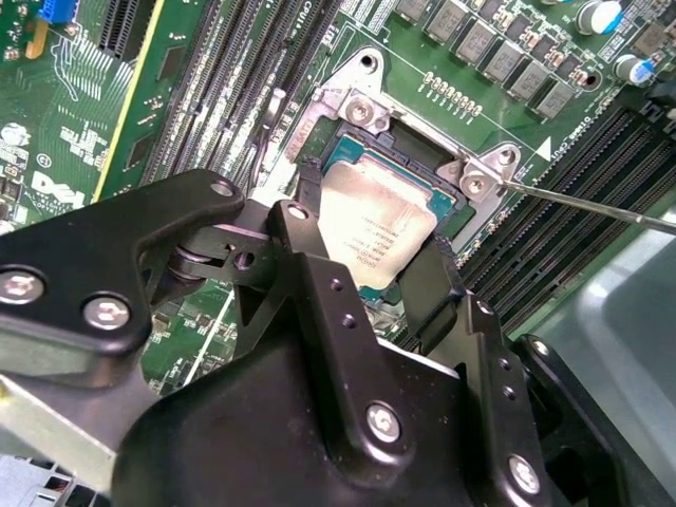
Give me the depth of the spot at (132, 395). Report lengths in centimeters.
Approx. 6.3 centimeters

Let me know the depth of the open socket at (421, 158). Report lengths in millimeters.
Approx. 142 millimeters

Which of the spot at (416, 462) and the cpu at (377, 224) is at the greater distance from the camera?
The cpu at (377, 224)

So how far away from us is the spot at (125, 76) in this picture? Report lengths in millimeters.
Approx. 134 millimeters

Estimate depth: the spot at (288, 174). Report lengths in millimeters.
Approx. 148 millimeters

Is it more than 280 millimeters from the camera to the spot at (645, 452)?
No

